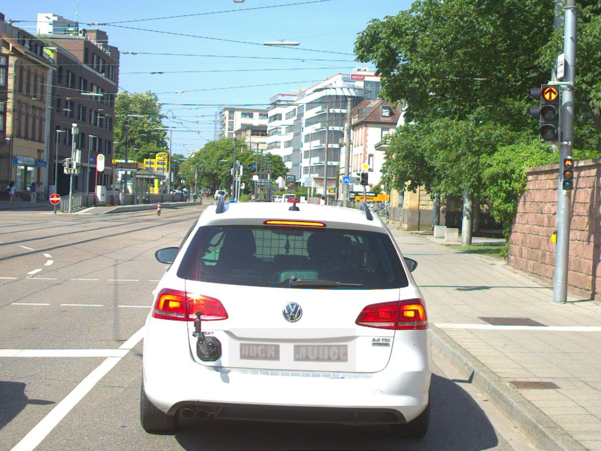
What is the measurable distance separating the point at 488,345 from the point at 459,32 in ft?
56.0

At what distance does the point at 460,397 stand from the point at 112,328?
16.3ft

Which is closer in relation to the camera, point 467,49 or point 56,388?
point 56,388

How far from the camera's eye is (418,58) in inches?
1185

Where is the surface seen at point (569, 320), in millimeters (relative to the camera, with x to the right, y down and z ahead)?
(3277, 1153, 15652)

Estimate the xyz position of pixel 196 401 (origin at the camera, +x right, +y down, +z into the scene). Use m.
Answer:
(-0.57, 0.97, 7.11)

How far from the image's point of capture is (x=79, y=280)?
2042 centimetres

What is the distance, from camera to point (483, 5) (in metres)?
27.0

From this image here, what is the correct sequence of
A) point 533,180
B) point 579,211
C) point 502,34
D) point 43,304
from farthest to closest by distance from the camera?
point 502,34 → point 533,180 → point 579,211 → point 43,304

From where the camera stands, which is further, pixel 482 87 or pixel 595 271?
pixel 482 87

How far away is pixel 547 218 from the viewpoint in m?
24.3

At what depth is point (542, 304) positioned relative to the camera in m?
18.5

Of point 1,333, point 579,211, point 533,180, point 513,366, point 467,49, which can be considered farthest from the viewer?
point 467,49

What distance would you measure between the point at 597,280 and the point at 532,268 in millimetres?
5671

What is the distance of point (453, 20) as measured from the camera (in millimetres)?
30156

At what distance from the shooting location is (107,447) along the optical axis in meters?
7.72

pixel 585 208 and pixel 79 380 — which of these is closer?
pixel 79 380

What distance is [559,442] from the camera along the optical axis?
760 cm

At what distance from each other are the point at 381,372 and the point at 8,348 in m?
5.75

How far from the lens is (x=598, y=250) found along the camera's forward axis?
19874 mm

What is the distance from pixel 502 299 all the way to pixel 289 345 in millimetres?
12595

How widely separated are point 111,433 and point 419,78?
2469 centimetres

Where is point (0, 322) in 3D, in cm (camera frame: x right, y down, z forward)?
(-328, 106, 1411)
